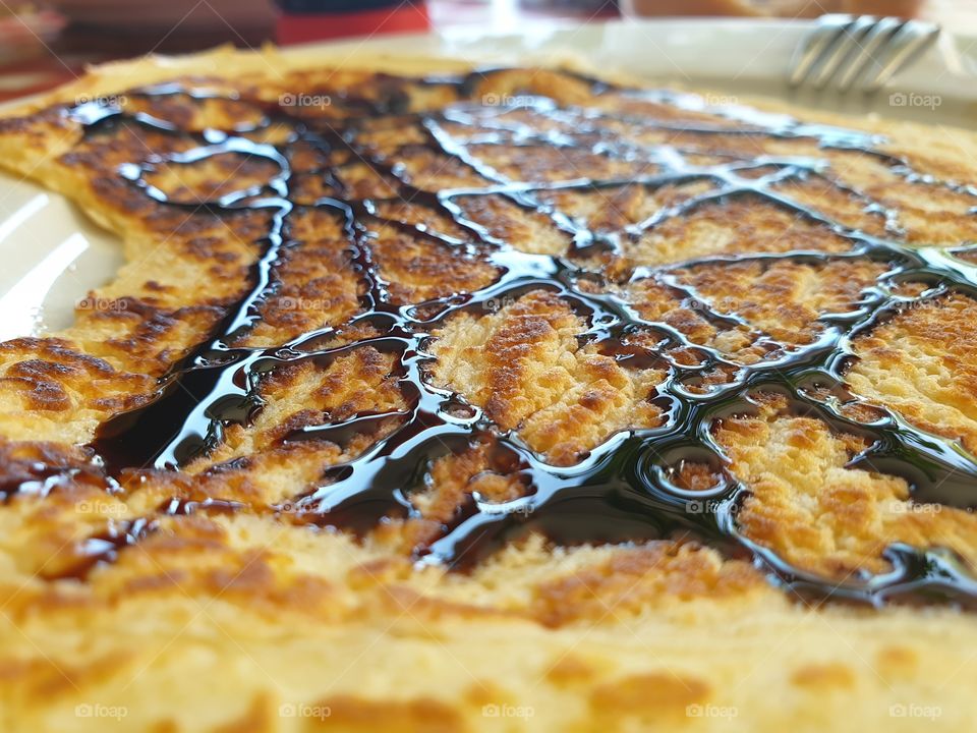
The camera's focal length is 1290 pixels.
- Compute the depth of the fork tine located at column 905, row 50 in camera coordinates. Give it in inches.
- 13.0 in.
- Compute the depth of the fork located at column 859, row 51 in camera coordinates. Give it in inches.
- 13.1 in.
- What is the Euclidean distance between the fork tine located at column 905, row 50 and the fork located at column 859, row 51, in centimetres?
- 1.1 cm.
